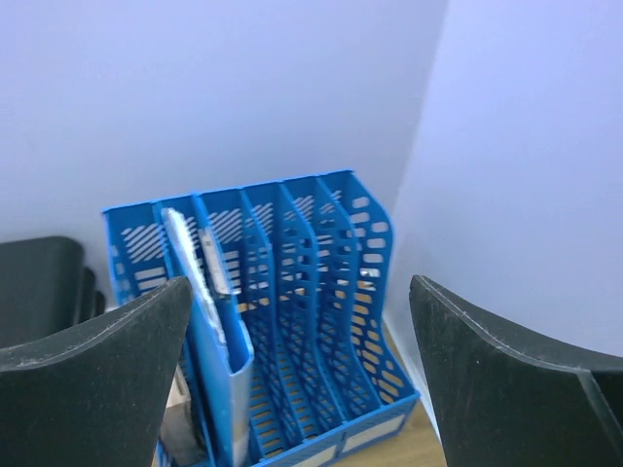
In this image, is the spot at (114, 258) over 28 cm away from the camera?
yes
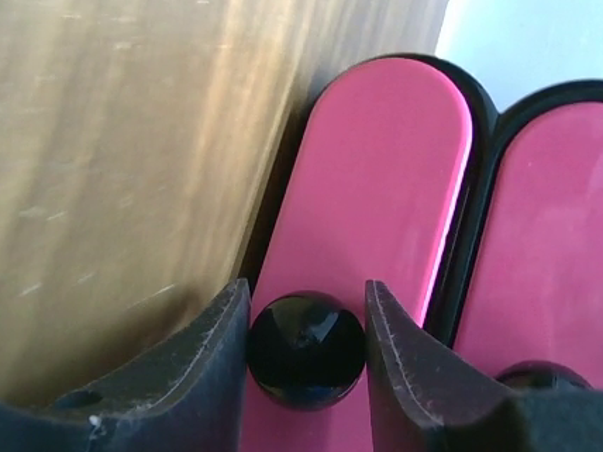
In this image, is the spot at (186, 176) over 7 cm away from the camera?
yes
